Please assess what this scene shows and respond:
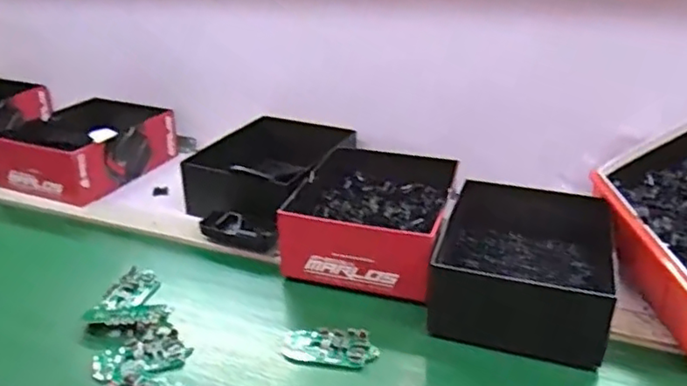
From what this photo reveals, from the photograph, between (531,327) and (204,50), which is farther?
(204,50)

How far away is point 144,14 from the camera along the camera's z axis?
133.8cm

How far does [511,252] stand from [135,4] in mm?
990

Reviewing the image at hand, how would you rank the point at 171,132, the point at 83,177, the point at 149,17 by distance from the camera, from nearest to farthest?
the point at 83,177 → the point at 171,132 → the point at 149,17

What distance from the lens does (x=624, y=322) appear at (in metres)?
0.676

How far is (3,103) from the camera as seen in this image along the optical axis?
110.9 cm

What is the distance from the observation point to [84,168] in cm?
91.5

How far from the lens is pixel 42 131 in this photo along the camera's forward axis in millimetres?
1100

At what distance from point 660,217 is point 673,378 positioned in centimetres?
18.1

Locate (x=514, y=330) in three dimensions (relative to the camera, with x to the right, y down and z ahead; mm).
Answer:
(177, 143, 627)

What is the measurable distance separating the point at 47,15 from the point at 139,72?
215mm

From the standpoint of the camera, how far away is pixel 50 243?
1.069 m

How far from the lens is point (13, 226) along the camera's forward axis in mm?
1055

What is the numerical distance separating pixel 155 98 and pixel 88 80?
14.8cm

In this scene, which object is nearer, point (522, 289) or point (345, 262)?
point (522, 289)

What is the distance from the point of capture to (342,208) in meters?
0.849

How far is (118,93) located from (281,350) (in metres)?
0.980

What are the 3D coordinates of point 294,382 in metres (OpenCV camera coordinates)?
(-0.049, 0.189, 0.601)

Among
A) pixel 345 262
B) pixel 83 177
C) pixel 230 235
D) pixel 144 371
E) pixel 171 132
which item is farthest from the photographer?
pixel 171 132

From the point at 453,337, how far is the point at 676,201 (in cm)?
31.0

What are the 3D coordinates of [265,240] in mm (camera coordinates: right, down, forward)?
(-105, 64, 809)

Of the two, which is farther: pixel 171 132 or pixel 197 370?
pixel 171 132

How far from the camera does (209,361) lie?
2.070ft
